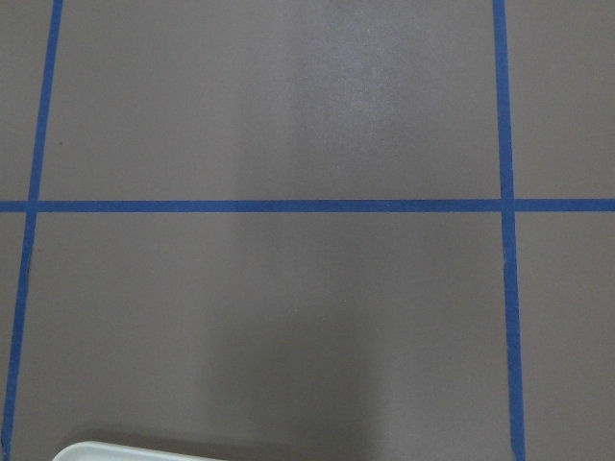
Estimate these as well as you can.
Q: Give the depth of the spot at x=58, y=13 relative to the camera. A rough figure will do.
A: Around 16 in
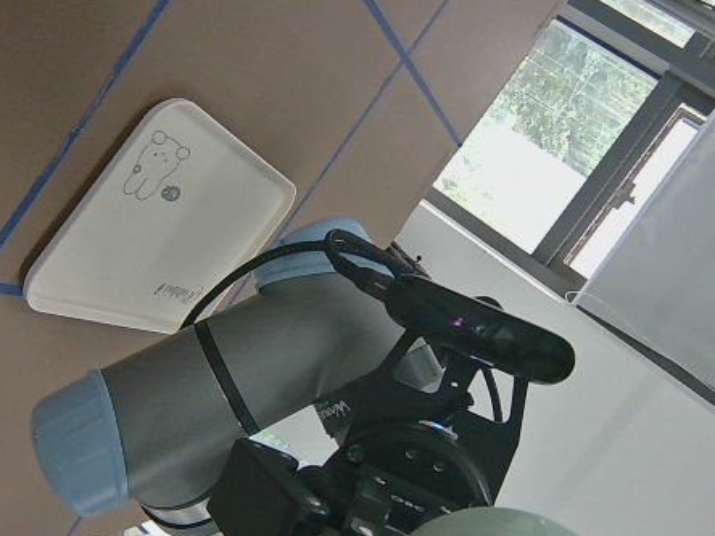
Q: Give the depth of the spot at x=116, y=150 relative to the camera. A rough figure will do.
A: Around 25 in
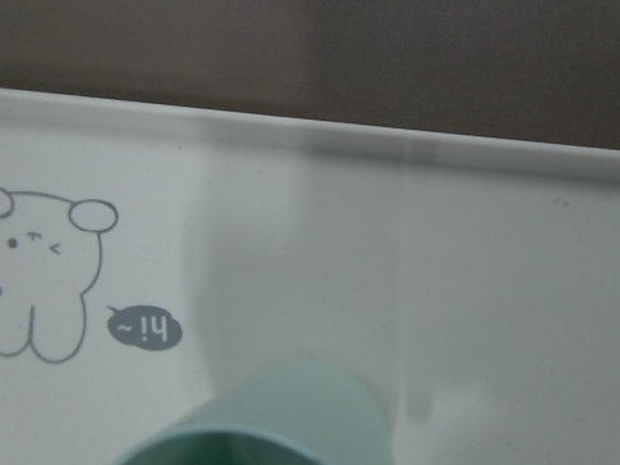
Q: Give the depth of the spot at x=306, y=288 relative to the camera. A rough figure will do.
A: Around 8 in
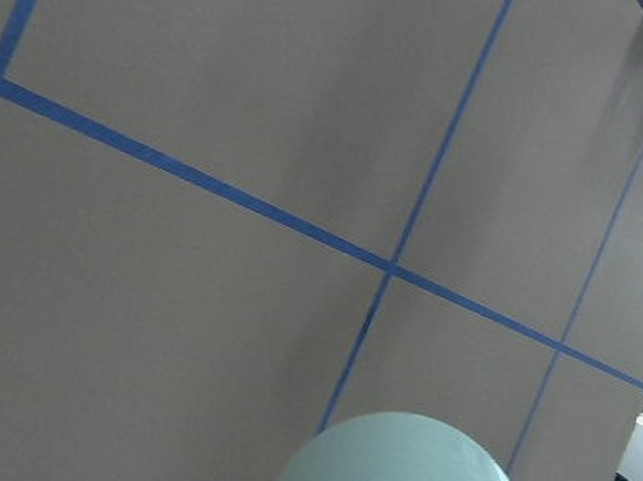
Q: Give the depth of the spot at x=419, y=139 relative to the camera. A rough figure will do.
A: Around 27 in
